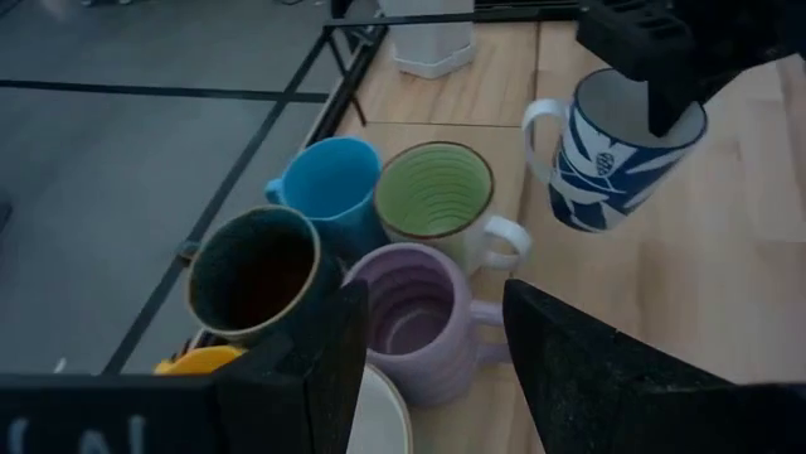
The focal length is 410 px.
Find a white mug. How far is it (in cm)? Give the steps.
Position in the image: (435, 188)
Edges: (409, 149), (477, 267)
Size in the image = sqrt((477 - 409)**2 + (267 - 149)**2) = 136 px
Actual size ~ 10.9 cm
Distance from the camera = focal length * actual size / size in the image = 410 * 10.9 / 136 = 32.9 cm
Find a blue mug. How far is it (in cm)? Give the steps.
Position in the image: (613, 162)
Edges: (586, 77), (646, 198)
Size in the image = sqrt((646 - 586)**2 + (198 - 77)**2) = 135 px
Actual size ~ 9.6 cm
Distance from the camera = focal length * actual size / size in the image = 410 * 9.6 / 135 = 29.2 cm
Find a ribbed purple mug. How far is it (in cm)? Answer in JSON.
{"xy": [426, 351], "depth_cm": 22.6}
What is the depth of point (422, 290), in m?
0.297
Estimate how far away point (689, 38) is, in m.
0.207
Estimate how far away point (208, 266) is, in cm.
29.0
